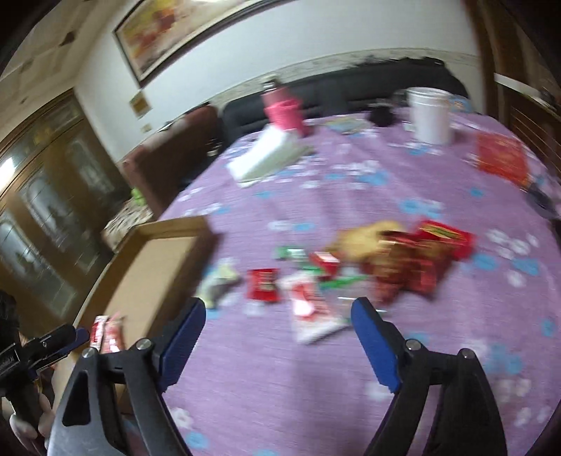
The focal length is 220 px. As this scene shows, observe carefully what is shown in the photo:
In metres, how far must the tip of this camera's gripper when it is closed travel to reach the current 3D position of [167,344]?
0.074

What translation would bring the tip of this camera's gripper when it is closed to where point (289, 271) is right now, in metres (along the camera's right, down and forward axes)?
(0.012, -0.004, 0.108)

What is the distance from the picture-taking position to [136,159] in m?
1.066

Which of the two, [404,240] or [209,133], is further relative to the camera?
[209,133]

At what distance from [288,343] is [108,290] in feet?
1.165

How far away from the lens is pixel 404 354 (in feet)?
0.210

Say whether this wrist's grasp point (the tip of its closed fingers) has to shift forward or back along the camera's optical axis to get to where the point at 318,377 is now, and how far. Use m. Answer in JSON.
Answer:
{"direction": "forward", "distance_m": 0.019}

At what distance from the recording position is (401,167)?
0.289 metres

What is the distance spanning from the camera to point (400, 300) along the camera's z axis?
0.547ft

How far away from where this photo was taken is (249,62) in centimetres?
126.7

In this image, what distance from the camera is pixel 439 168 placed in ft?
0.848

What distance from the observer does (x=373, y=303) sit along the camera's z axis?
17.6 centimetres

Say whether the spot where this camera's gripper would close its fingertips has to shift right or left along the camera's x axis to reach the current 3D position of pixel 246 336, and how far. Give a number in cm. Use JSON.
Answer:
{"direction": "left", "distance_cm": 3.1}

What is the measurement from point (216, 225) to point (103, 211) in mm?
3170

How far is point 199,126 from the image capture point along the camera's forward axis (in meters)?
1.486

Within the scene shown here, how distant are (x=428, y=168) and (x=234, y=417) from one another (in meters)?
0.408

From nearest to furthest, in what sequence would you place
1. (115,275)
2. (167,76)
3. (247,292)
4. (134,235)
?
(247,292), (115,275), (134,235), (167,76)

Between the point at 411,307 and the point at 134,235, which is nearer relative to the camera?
the point at 411,307

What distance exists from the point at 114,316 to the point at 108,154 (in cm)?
337.5

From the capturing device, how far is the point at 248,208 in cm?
35.4

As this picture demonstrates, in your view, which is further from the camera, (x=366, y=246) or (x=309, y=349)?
(x=366, y=246)

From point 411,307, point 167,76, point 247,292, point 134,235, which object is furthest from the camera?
point 167,76

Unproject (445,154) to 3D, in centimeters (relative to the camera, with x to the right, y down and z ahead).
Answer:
(30.1, -15.7, 27.4)

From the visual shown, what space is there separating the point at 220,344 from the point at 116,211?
3189 mm

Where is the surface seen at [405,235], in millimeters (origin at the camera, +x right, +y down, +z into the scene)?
(111, -6, 163)

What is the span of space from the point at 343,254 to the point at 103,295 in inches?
16.16

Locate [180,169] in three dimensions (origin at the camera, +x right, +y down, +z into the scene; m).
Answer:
(-0.697, -0.520, 1.383)
